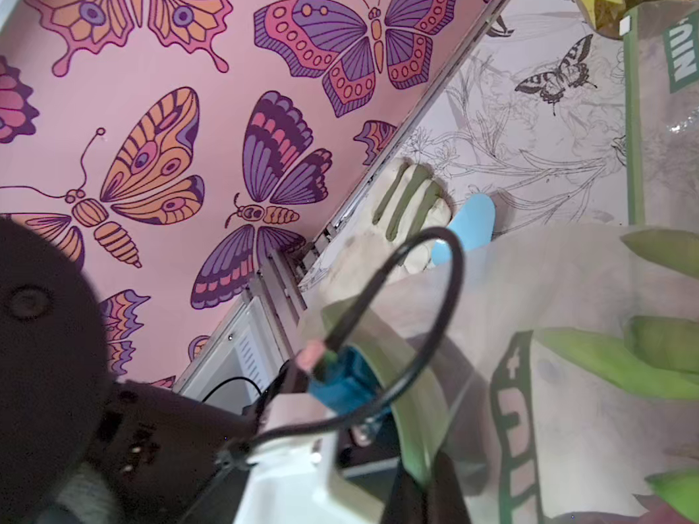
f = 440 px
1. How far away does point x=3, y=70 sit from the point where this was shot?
About 18.3 inches from the camera.
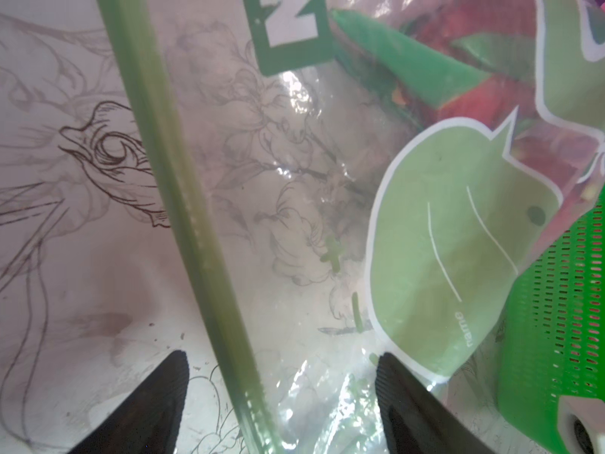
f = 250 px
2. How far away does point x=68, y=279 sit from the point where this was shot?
About 3.5 inches from the camera.
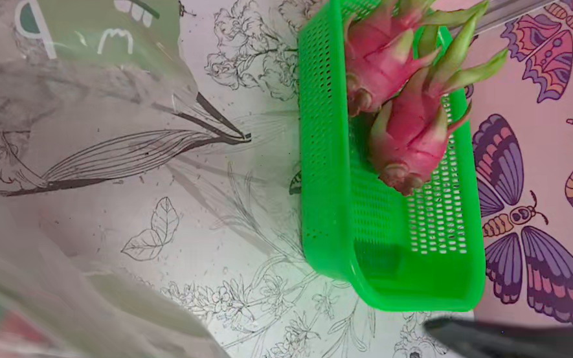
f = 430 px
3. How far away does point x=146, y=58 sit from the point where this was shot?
About 12.2 inches from the camera.
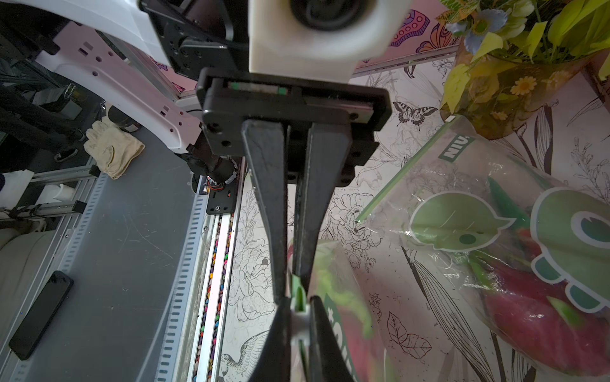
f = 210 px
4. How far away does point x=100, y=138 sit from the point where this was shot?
About 27.4 inches from the camera.
